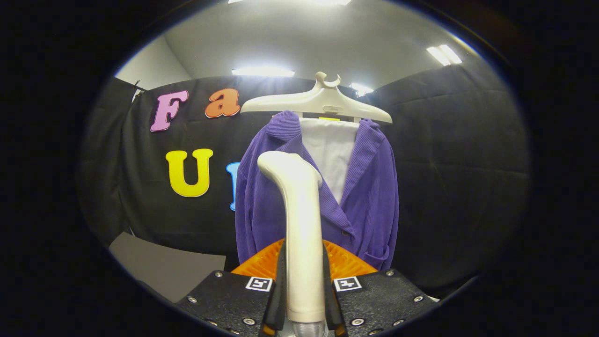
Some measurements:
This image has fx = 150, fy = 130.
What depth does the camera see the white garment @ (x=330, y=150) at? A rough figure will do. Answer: ~30 cm
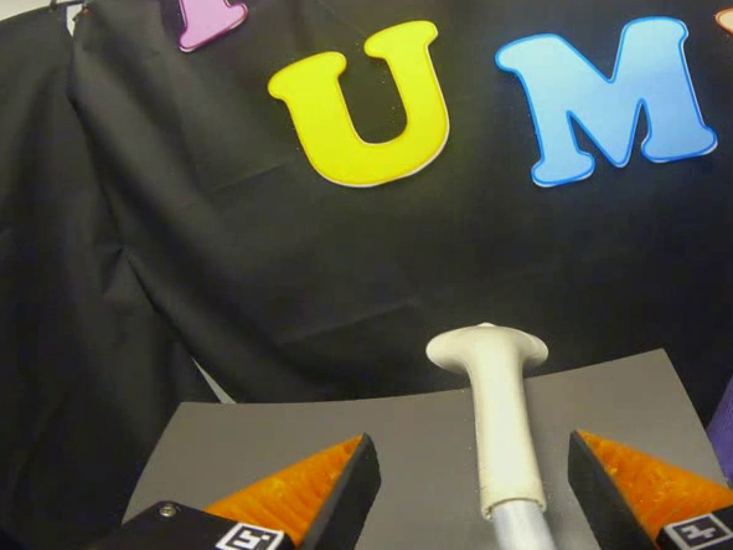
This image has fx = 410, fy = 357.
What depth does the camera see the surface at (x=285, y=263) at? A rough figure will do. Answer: ~79 cm
